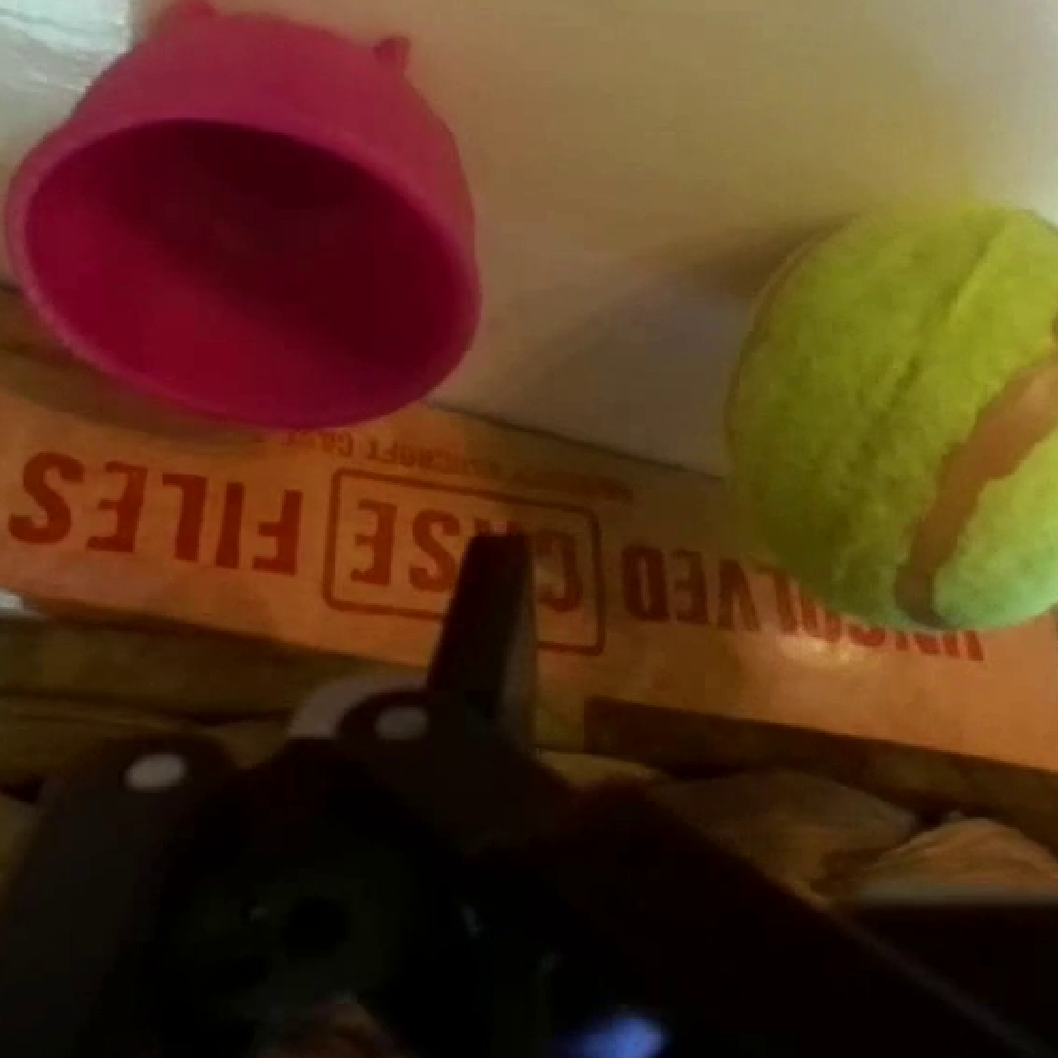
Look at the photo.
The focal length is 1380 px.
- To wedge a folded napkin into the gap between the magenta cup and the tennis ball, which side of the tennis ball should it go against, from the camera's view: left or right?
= left
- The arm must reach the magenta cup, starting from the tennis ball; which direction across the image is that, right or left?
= left
